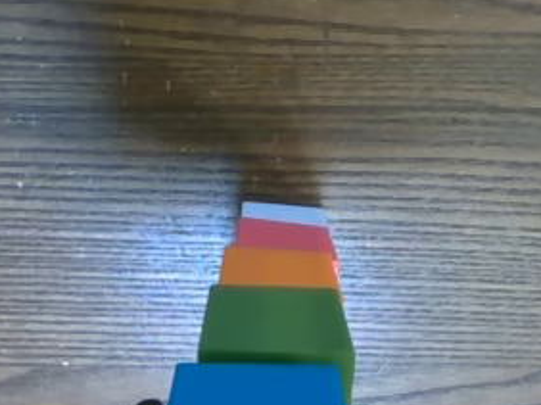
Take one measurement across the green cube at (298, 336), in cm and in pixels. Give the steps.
True size ~ 2.7 cm
Endpoints: (206, 318), (353, 348)
Size in the image = sqrt((353 - 206)**2 + (348 - 318)**2) = 150 px
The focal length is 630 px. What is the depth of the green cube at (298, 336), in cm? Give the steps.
Depth = focal length * true size / size in the image = 630 * 2.7 / 150 = 11.3 cm
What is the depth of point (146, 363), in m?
0.221
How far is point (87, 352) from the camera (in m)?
0.219
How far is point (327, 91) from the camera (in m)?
0.190
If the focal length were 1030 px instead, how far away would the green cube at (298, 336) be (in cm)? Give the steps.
Depth = focal length * true size / size in the image = 1030 * 2.7 / 150 = 18.5 cm
